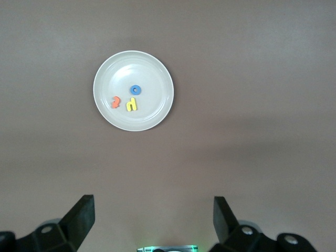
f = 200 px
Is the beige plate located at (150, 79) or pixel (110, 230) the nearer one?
the beige plate located at (150, 79)
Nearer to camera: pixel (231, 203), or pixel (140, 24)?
pixel (140, 24)
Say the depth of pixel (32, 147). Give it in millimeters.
roughly 558 mm
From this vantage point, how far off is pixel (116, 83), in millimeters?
roughly 515 mm
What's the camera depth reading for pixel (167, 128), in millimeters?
roughly 555 mm
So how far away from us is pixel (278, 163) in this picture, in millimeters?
roughly 589 mm
